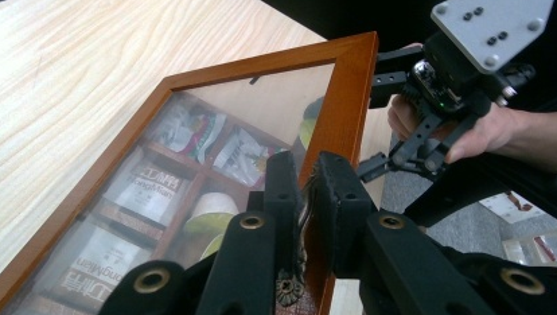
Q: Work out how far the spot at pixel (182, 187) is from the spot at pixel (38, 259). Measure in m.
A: 0.11 meters
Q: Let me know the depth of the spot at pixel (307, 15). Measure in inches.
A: 24 inches
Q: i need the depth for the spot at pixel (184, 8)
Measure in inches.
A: 16 inches
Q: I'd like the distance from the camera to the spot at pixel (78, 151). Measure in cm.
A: 27 centimeters
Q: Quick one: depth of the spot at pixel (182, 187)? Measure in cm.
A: 20 centimeters
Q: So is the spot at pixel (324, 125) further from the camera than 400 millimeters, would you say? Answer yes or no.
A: no
